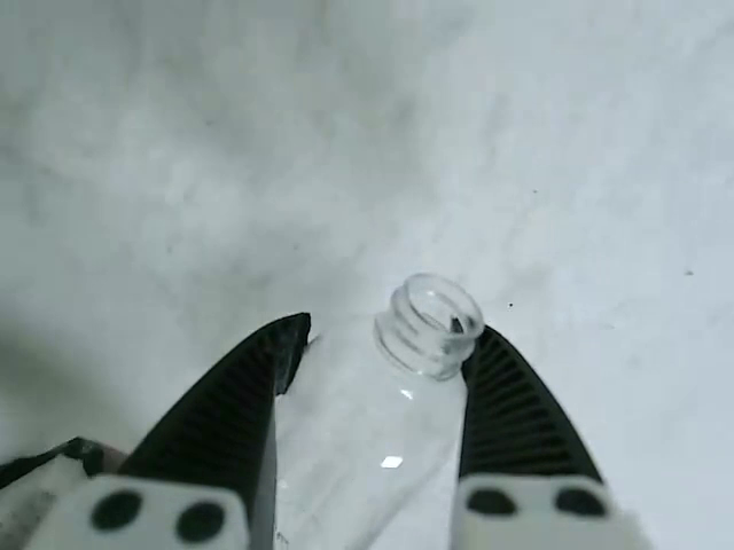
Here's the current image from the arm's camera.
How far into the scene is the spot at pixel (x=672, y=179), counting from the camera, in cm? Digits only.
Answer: 14.5
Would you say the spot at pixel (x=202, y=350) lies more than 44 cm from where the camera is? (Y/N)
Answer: N
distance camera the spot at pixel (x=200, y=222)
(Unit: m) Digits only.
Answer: 0.158
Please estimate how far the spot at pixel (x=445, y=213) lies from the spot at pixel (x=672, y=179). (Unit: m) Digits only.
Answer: 0.063
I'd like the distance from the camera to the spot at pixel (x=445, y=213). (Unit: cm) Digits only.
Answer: 15.3
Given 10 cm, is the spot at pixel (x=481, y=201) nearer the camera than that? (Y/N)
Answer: N
